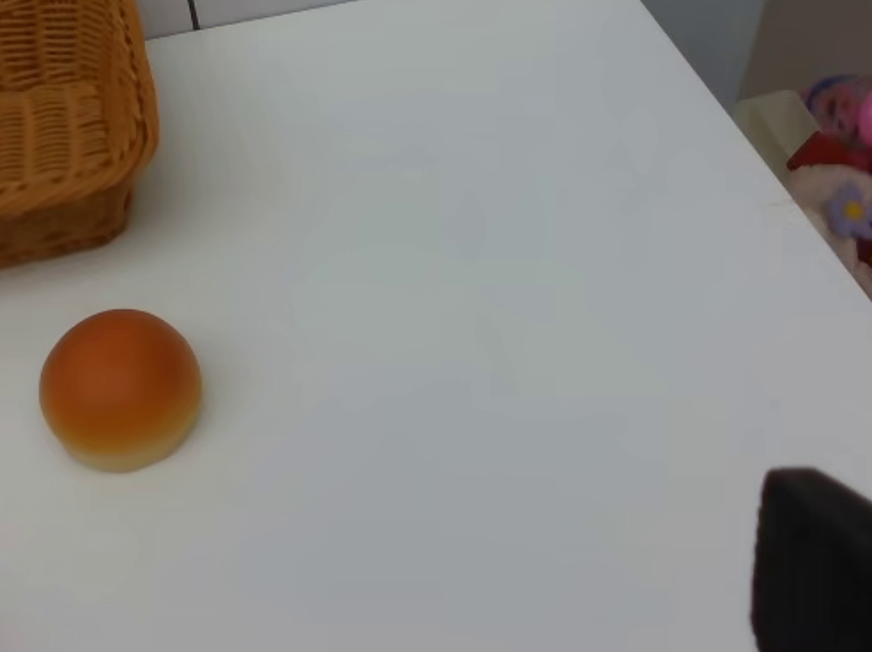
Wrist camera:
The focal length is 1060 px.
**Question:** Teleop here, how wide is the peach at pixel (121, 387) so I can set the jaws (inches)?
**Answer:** 2.6 in

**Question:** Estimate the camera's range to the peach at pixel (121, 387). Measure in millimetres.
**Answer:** 437 mm

